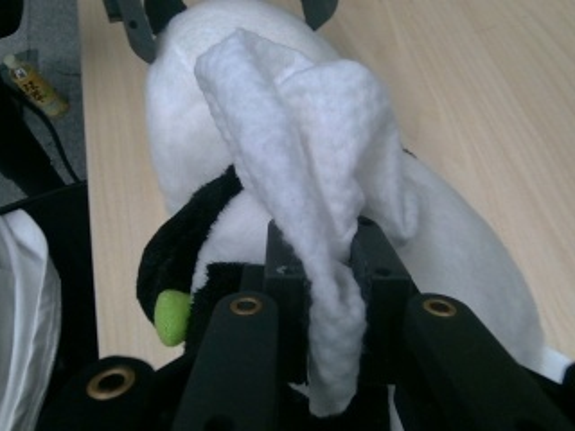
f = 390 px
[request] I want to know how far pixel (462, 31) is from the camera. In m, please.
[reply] 0.310 metres
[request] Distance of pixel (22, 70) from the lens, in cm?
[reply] 101.5 centimetres
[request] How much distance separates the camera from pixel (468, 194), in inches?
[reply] 10.0 inches
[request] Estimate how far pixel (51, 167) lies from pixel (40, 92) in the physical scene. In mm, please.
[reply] 716 millimetres
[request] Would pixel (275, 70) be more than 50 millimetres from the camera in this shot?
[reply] yep
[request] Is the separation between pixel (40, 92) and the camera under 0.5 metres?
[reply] nope
